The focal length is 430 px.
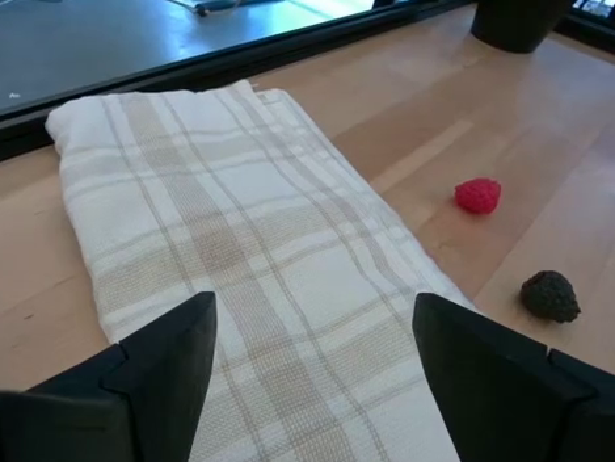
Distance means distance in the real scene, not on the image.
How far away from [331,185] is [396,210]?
57mm

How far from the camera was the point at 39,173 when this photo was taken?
0.246 meters

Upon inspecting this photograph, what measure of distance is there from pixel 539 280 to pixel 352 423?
0.468 feet

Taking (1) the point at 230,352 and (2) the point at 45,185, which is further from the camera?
(2) the point at 45,185

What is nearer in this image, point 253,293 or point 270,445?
point 270,445

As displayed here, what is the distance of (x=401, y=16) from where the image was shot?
531mm

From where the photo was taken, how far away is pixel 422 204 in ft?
0.972

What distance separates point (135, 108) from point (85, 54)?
2.023 meters

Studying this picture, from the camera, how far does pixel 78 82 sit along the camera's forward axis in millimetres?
1713

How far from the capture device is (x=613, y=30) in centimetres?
60.1

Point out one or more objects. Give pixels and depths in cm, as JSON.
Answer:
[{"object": "red raspberry", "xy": [479, 194], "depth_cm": 29.1}, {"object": "dark blackberry", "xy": [550, 295], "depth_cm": 24.2}, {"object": "checked cloth", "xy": [226, 247], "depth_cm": 22.1}]

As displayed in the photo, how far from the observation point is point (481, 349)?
0.252ft

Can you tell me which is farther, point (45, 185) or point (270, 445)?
point (45, 185)

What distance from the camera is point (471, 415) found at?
80 millimetres

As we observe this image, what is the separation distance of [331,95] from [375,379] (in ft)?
0.862

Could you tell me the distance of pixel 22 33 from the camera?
192.4cm

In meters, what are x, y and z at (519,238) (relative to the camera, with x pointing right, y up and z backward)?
(0.139, -0.005, -0.293)

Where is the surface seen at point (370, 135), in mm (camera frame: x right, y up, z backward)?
(49, 75, -342)
